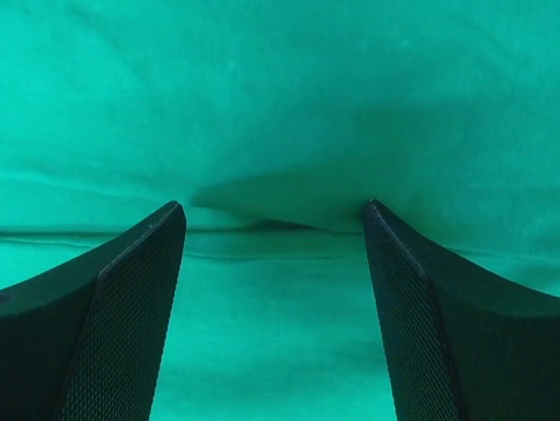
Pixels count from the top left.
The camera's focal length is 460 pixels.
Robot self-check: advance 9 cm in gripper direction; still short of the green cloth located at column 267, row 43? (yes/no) No
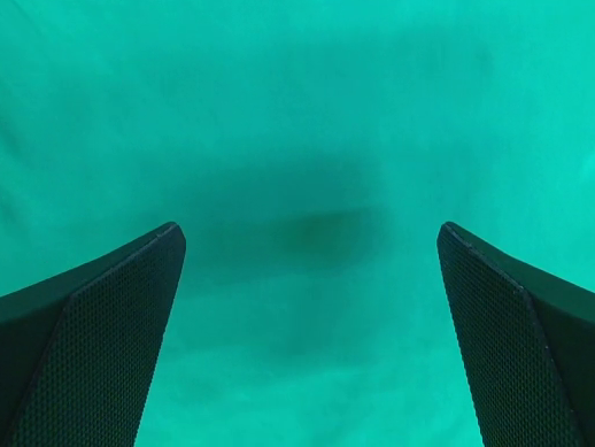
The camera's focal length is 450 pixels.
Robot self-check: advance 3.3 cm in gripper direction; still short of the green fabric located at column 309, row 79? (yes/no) Yes
